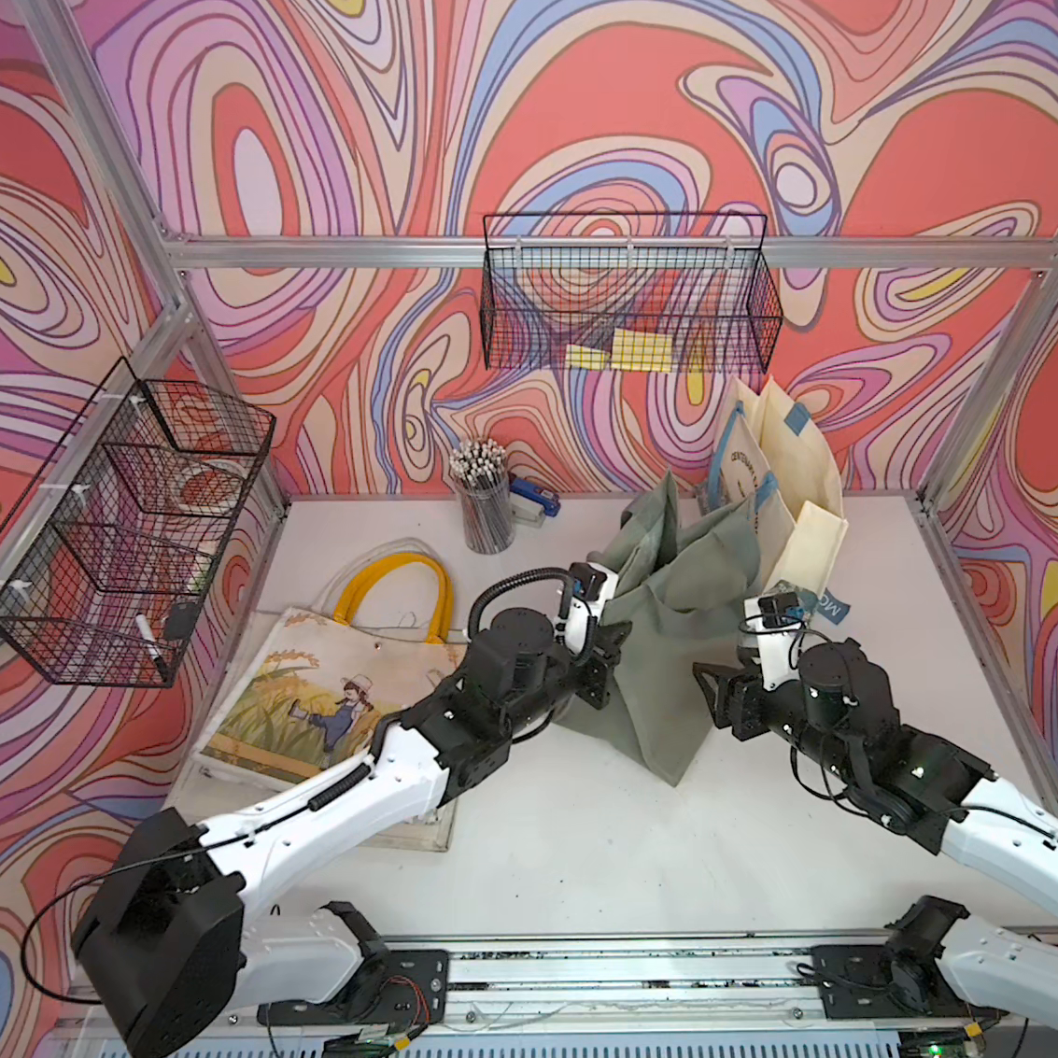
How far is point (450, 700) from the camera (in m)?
0.62
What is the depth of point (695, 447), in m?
1.20
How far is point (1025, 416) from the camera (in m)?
1.04
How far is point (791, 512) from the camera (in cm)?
88.2
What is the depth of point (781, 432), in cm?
106.4
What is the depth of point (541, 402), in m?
1.13
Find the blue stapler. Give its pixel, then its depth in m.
(547, 501), 1.189 m
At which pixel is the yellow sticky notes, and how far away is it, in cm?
(628, 349), 93.4 cm
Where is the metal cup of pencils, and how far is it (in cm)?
(480, 468), 101.4 cm
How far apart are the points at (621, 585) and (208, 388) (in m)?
0.56
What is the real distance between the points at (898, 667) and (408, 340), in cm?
88.4
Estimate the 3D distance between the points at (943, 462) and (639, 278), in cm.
64.2
